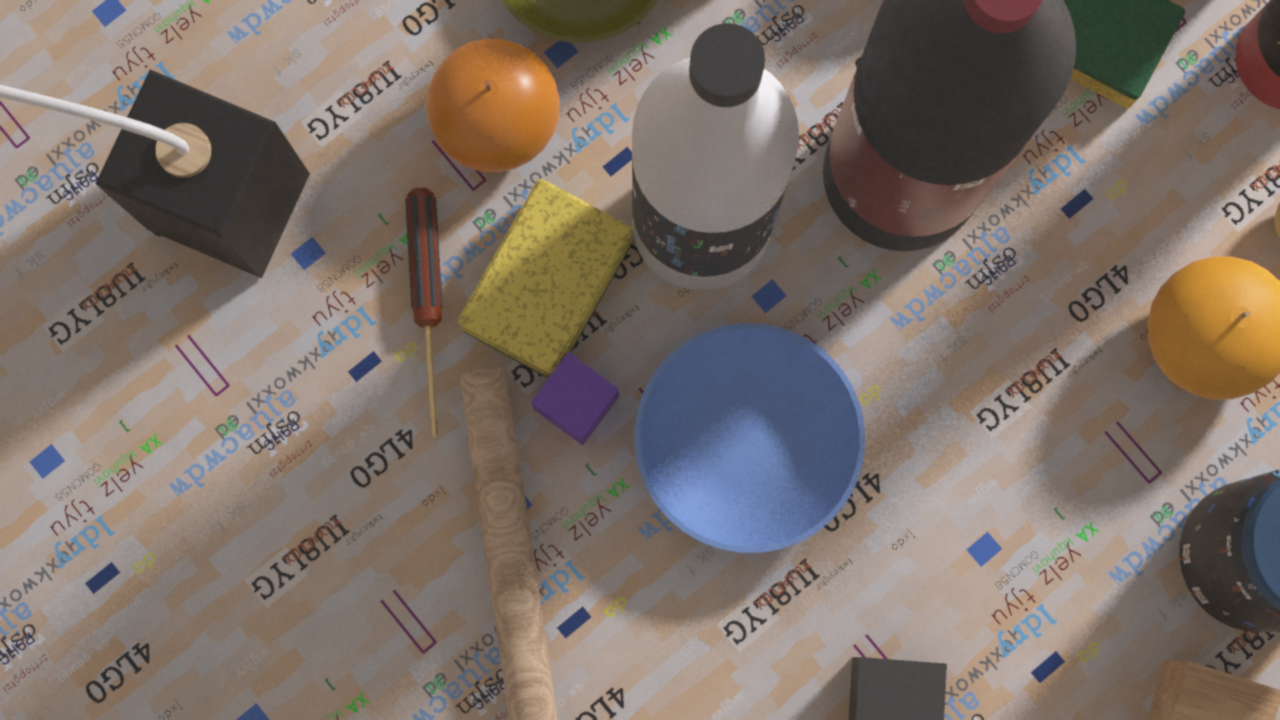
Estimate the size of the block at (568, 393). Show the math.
Real span: about 3.6 cm
Edges: (548, 378), (602, 418)
Apparent span = sqrt((602 - 548)^2 + (418 - 378)^2) = 67 px
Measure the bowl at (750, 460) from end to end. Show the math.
Real span: about 12.0 cm
Edges: (750, 323), (750, 552)
Apparent span = 552 - 323 = 229 px
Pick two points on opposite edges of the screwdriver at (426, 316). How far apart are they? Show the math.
Real span: about 13.5 cm
Edges: (419, 187), (434, 436)
Apparent span = sqrt((434 - 419)^2 + (436 - 187)^2) = 249 px
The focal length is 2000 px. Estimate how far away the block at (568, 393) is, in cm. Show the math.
Distance from the camera = focal length * real span / apparent span = 2000 * 3.6 / 67 = 107.5 cm
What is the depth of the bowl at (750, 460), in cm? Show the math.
Distance from the camera = focal length * real span / apparent span = 2000 * 12.0 / 229 = 104.8 cm
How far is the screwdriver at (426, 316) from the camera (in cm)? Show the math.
Distance from the camera = focal length * real span / apparent span = 2000 * 13.5 / 249 = 108.4 cm
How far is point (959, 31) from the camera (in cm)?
81.8
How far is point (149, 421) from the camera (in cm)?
107.7
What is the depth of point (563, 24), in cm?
110.1
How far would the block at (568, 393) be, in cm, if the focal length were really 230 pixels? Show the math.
Distance from the camera = focal length * real span / apparent span = 230 * 3.6 / 67 = 12.4 cm
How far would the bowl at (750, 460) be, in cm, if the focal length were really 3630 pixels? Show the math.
Distance from the camera = focal length * real span / apparent span = 3630 * 12.0 / 229 = 190.2 cm
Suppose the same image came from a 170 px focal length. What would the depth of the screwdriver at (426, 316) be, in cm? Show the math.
Distance from the camera = focal length * real span / apparent span = 170 * 13.5 / 249 = 9.2 cm
